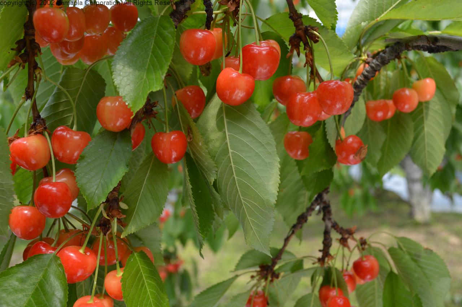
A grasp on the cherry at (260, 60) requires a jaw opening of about 2.4 centimeters.
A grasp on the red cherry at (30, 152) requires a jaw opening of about 2.3 centimeters.
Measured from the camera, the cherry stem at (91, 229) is 37.0 centimeters away.
